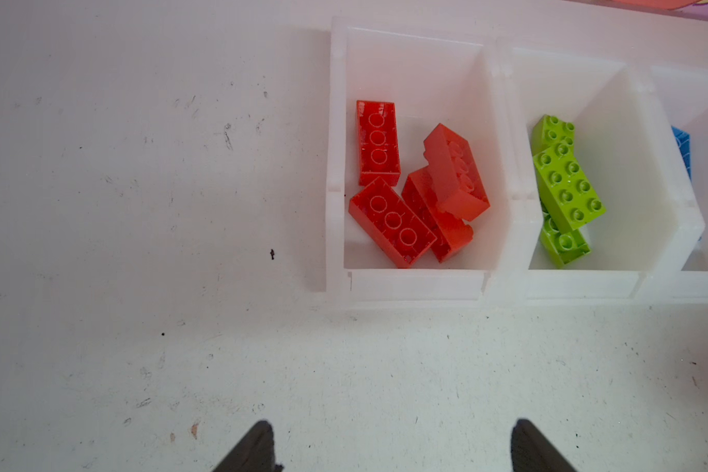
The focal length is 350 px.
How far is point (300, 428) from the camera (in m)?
0.226
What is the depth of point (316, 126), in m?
0.301
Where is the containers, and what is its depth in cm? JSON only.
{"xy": [409, 285], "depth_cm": 22.7}
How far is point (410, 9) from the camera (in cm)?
37.0
